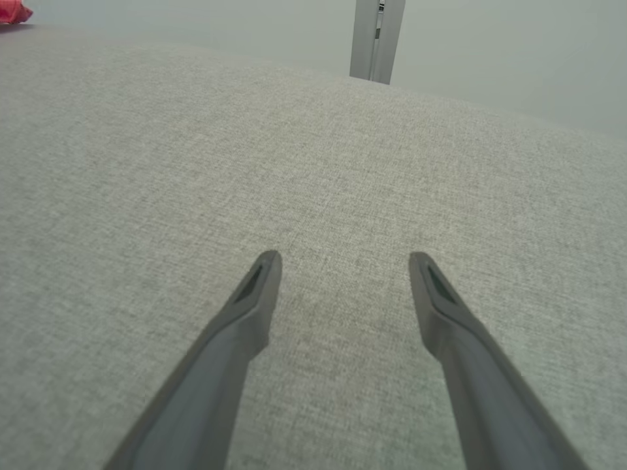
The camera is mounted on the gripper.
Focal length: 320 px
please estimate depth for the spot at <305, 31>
Somewhere near 55.9 cm.
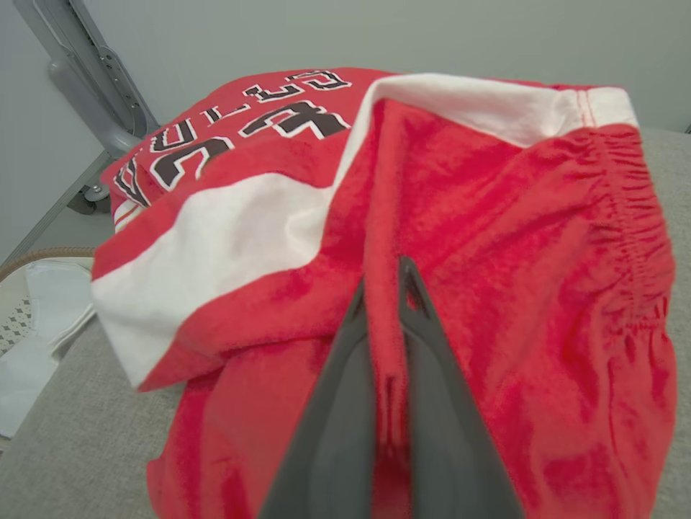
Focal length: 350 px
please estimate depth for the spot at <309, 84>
Somewhere near 21.4 cm.
